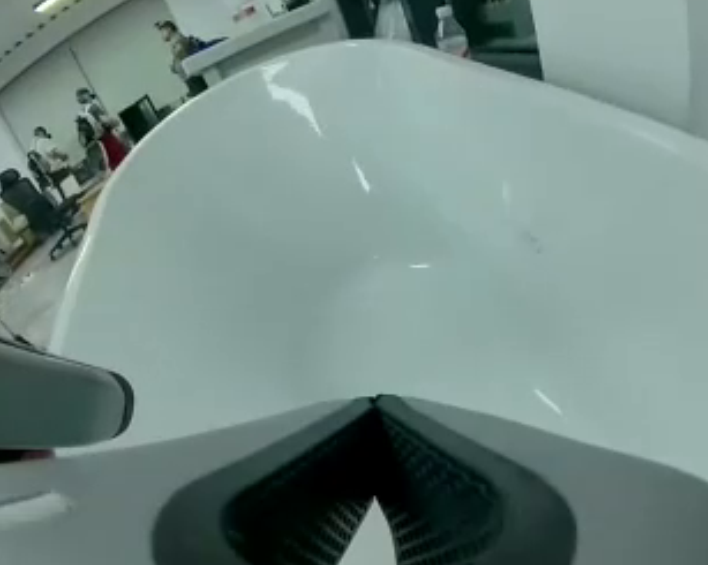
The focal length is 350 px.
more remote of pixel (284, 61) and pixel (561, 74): pixel (284, 61)
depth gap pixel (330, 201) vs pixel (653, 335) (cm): 59.4
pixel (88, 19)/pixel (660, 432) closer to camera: pixel (660, 432)
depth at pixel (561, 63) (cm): 33.5
